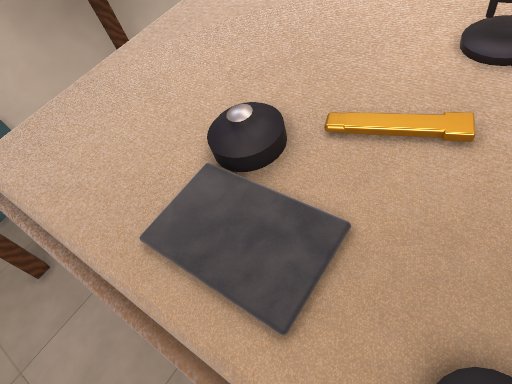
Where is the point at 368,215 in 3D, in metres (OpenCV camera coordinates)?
(0.126, 0.026, 0.383)

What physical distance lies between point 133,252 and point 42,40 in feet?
4.877

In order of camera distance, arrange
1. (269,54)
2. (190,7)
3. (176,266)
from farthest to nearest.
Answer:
1. (190,7)
2. (269,54)
3. (176,266)

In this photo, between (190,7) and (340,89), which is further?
(190,7)

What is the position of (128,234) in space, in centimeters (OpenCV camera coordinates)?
(-16.6, 5.5, 44.5)

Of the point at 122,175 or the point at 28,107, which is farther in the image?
the point at 28,107

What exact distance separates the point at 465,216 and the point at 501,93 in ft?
0.675

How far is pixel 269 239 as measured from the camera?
0.379 m

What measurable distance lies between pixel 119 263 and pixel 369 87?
1.399ft

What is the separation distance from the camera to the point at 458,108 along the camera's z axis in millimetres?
448

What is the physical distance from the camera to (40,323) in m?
1.209

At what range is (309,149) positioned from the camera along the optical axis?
46.3 centimetres

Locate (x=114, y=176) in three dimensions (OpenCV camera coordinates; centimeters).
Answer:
(-21.5, -2.4, 52.0)

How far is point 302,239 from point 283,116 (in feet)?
0.726

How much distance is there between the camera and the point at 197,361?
1.175ft

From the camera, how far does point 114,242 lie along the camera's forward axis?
44.2cm

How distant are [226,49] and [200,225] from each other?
0.416 meters

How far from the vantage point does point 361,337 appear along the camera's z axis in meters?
0.309

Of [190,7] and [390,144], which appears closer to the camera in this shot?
[390,144]

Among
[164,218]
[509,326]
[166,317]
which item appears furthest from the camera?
[164,218]

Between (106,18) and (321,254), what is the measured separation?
161.1cm

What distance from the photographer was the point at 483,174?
1.250ft

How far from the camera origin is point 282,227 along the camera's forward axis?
0.384m
